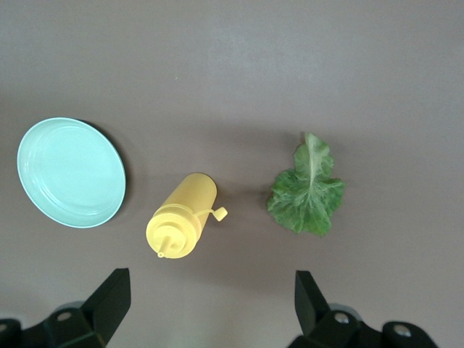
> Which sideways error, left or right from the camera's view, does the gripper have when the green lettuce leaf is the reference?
left
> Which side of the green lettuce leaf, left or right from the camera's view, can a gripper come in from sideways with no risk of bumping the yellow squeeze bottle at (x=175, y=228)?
right
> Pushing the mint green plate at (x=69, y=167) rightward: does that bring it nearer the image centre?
yes
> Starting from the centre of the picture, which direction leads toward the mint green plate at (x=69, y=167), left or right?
left
